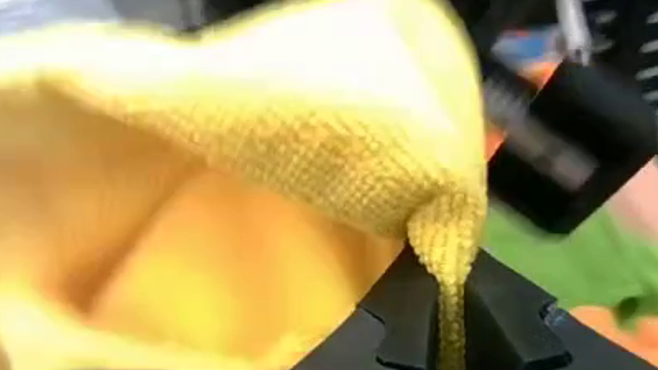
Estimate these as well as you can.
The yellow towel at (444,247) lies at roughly 9cm from the camera.
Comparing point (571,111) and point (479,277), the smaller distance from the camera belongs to point (479,277).
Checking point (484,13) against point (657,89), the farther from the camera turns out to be point (657,89).
